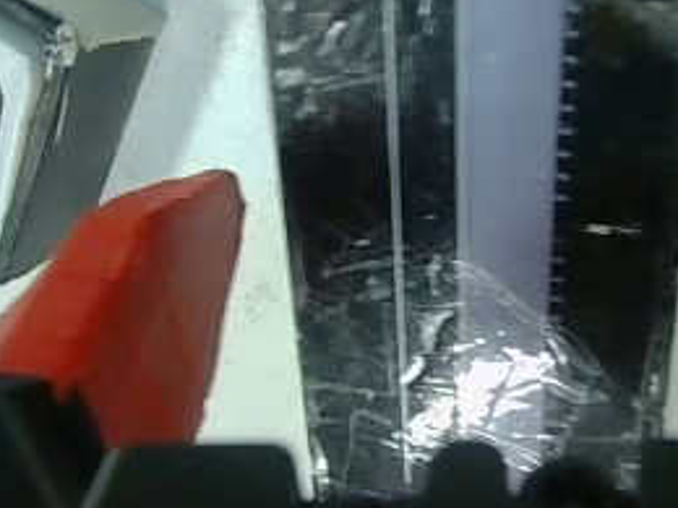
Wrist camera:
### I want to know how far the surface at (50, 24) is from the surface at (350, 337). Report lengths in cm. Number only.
6.9

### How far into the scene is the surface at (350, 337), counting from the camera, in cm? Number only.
11.6

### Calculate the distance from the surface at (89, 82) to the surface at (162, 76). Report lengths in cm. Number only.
1.2

